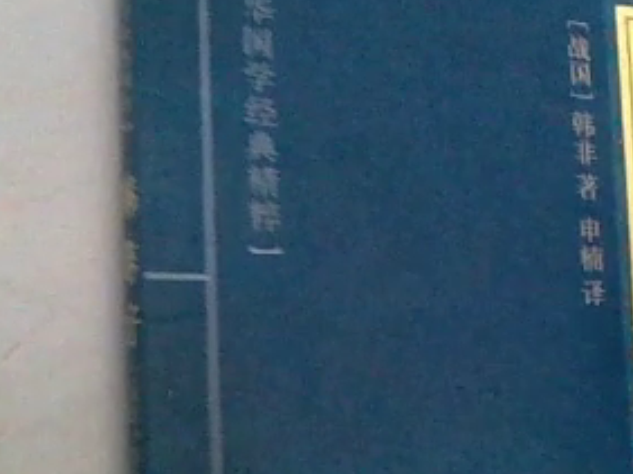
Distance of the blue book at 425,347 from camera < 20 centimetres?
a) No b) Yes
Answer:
b
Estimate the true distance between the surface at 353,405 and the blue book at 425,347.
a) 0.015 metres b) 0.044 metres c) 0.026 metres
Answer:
a
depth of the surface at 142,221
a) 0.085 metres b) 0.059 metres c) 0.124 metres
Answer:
c
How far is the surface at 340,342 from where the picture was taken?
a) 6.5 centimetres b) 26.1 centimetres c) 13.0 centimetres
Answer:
c
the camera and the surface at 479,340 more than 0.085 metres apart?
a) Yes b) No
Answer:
a
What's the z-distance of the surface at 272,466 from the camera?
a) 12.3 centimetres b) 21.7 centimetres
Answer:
a
